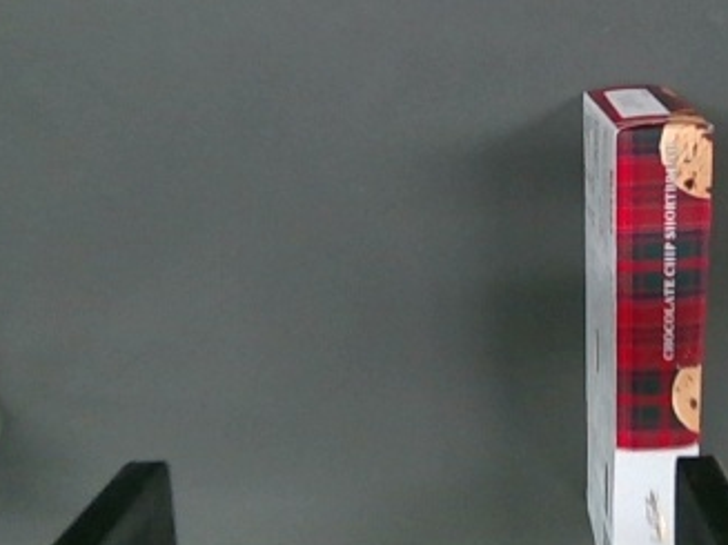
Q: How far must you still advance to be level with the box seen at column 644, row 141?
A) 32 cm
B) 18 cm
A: B
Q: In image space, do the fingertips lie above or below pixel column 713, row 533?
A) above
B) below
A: A
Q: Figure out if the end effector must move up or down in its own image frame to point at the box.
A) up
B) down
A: A
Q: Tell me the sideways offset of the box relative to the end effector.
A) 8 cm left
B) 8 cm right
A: B
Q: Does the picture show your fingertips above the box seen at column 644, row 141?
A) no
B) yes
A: A
